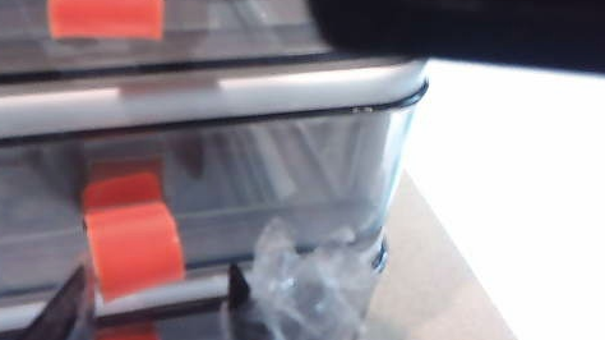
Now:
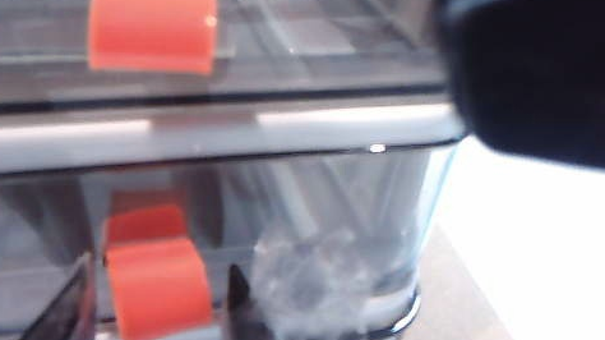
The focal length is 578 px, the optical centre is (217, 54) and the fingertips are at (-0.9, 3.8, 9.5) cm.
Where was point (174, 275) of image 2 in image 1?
[150, 236]
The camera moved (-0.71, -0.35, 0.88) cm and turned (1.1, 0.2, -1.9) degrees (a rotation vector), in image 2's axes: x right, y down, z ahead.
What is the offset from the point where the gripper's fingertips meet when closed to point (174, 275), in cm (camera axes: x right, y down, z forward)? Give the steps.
Match in image 1: (150, 236)
Lens distortion: small
Corrected for the turn = (150, 236) rotated by (-1.1, -0.2, 1.9) degrees = (141, 246)
Parallax in x = 141 - 174 = -33 px
Pixels from centre = 141 - 217 = -76 px
Depth = (focal length * move right - pixels from centre * move ahead) / parallax = (578 * (-0.71) - (-76) * 0.88) / (-33) = (-410.38 - (-66.88)) / (-33) = -343.5 / (-33) = 10.4 cm
Right of the camera = (x - centre x) * depth / focal length = (174 - 217) * 10.4 / 578 = -0.8 cm
Down from the camera = (y - centre y) * depth / focal length = (275 - 54) * 10.4 / 578 = 4.0 cm
Offset = (right, down, depth) - fingertips = (-0.8, 4.0, 10.4) - (-0.9, 3.8, 9.5) = (0.1, 0.2, 0.9) cm
Between the fingers? maybe
